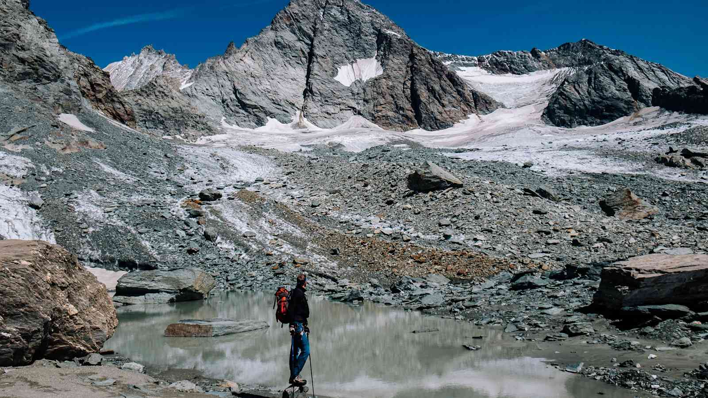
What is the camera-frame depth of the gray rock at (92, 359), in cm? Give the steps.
Edges: (82, 359), (102, 359)
True span across the line of sight ≈ 34.5 cm
Span in pixels = 102 - 82 = 20 px
Focal length ≈ 470 px
Distance from the camera = focal length * true span / span in pixels = 470 * 34.5 / 20 = 810.8 cm
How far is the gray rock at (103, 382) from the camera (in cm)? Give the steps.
Edges: (92, 383), (116, 381)
True span across the line of sight ≈ 33.8 cm
Span in pixels = sqrt((116 - 92)^2 + (383 - 381)^2) = 24 px
Distance from the camera = focal length * true span / span in pixels = 470 * 33.8 / 24 = 661.9 cm
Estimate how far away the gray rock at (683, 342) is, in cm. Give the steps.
Edges: (671, 344), (692, 341)
True span across the line of sight ≈ 37.2 cm
Span in pixels = sqrt((692 - 671)^2 + (344 - 341)^2) = 21 px
Distance from the camera = focal length * true span / span in pixels = 470 * 37.2 / 21 = 832.6 cm
